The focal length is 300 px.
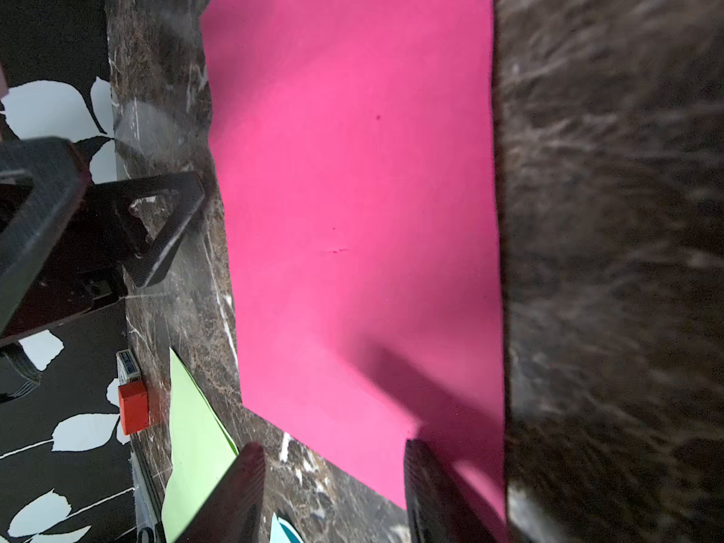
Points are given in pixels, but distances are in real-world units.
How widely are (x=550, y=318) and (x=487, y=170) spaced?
0.034m

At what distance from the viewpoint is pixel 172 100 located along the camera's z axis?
214 mm

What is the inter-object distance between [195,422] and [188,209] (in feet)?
0.568

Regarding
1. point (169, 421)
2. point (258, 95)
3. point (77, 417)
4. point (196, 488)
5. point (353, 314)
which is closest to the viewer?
point (353, 314)

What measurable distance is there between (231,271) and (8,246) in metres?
0.091

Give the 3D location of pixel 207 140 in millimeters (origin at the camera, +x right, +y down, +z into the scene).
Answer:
(-96, -75, 180)

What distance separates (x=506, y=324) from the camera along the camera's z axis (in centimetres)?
7.7

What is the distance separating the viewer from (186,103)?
19.8 centimetres

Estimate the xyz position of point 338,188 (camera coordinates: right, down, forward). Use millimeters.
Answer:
(-9, -27, 109)

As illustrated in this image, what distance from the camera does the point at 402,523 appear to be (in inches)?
4.08

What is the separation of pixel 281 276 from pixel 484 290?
0.089 m

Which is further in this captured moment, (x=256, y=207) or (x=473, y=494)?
(x=256, y=207)

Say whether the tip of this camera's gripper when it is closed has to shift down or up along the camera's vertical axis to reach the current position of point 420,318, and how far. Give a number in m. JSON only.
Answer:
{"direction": "up", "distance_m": 0.040}

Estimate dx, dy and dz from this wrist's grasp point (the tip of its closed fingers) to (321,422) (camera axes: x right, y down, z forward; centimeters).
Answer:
(-0.8, 0.8, 3.5)

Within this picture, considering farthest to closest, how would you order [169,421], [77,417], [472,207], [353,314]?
[77,417] → [169,421] → [353,314] → [472,207]

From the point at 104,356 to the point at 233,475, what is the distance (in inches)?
22.43

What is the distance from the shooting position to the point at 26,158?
0.089 m

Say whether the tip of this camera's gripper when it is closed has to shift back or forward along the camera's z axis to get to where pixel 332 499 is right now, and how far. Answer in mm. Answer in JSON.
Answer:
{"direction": "forward", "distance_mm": 35}

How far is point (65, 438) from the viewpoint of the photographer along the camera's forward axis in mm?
453

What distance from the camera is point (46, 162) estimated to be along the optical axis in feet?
0.296

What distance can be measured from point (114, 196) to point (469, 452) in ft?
0.690

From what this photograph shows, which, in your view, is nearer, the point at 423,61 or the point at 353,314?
the point at 423,61

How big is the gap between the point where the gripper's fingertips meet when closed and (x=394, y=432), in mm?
22

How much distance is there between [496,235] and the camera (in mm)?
77

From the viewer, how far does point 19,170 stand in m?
0.089

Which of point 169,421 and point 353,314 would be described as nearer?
point 353,314

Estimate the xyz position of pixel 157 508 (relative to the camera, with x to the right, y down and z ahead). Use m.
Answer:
(-0.299, 0.323, 0.406)
